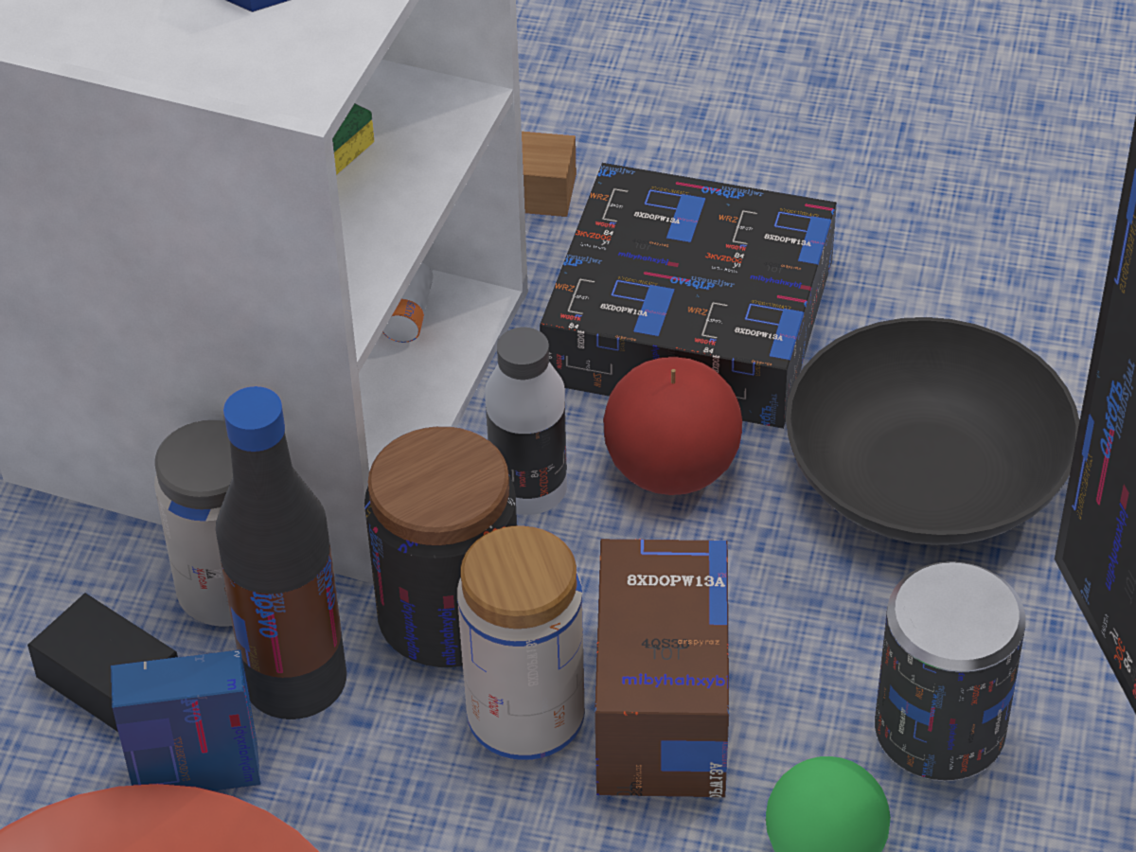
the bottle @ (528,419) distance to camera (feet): 5.1
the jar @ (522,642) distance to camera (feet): 4.7
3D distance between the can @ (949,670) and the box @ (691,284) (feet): 1.2
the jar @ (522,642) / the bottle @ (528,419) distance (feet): 0.6
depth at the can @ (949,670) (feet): 4.6
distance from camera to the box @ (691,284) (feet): 5.5
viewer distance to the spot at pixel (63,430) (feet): 5.2
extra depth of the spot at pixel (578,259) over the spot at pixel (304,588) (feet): 0.8
